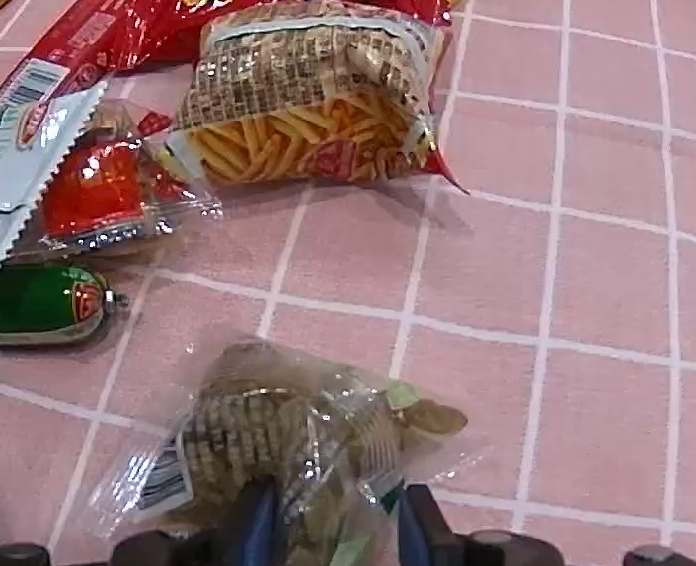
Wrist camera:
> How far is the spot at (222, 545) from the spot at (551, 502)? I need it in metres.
0.105
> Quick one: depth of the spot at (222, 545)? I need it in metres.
0.100
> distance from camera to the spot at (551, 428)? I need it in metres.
0.188
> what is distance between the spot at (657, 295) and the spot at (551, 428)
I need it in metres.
0.056
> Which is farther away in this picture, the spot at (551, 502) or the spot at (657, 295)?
spot at (657, 295)
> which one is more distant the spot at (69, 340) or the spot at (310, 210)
spot at (310, 210)
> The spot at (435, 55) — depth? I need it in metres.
0.235
